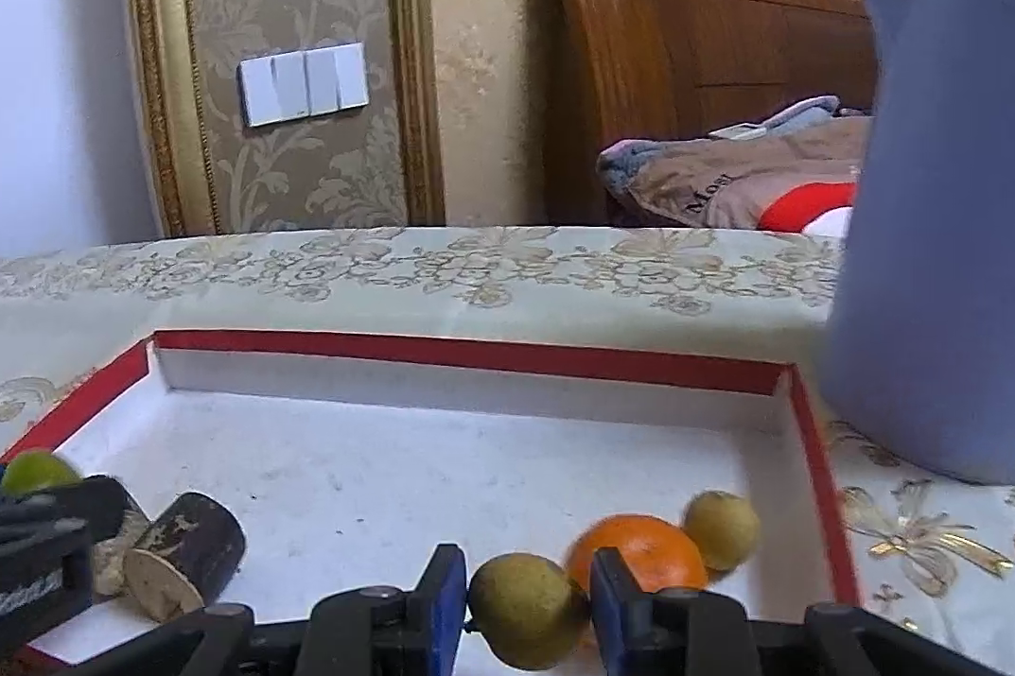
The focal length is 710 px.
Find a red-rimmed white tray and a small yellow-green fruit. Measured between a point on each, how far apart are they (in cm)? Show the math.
Red-rimmed white tray: at (471, 355), depth: about 31.6 cm
Small yellow-green fruit: at (722, 528), depth: about 22.6 cm
Difference in the image plane: about 10.9 cm
Depth difference = 31.6 - 22.6 = 9.0 cm
Straight-line distance = sqrt(difference in the image plane^2 + depth difference^2) = sqrt(10.9^2 + 9.0^2) = 14.1 cm
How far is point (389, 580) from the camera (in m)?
0.24
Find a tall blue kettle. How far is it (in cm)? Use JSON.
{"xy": [991, 216], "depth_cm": 23.3}
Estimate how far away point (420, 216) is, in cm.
105.3
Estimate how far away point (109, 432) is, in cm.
30.8
